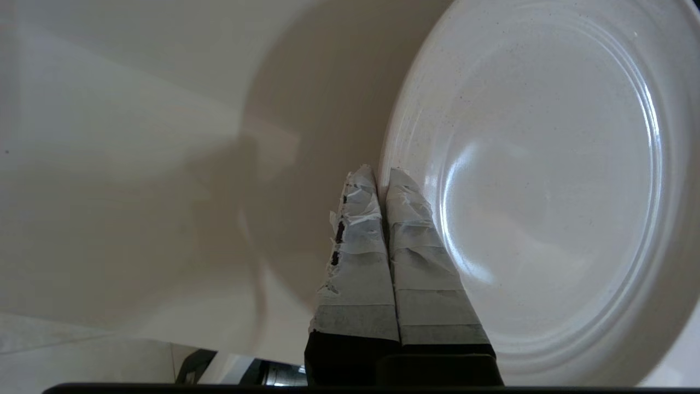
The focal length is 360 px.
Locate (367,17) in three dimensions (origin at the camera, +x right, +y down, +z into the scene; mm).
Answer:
(8, -91, 176)

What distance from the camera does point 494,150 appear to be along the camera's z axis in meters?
0.163

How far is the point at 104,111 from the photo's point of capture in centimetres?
14.2

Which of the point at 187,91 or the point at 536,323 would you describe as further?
the point at 536,323

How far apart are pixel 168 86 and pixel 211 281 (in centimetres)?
8.8

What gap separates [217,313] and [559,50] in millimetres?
198

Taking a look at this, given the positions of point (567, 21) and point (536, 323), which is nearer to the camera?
point (567, 21)

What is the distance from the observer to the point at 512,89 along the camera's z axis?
0.517 ft

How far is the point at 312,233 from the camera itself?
17.9cm

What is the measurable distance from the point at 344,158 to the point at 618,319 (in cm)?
16.8

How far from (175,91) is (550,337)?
0.709 ft

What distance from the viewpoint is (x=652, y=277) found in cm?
19.0

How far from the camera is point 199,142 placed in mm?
156

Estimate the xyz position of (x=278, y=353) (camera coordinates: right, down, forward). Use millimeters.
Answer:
(-37, 77, 180)

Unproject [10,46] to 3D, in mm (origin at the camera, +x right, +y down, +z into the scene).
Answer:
(-126, -57, 130)

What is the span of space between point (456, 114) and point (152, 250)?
0.474 feet

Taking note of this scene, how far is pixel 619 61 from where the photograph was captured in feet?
0.553

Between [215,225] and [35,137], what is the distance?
2.94 inches

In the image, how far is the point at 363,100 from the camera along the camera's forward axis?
181 millimetres

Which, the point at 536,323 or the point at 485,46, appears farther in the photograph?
the point at 536,323

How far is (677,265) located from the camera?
0.187 meters
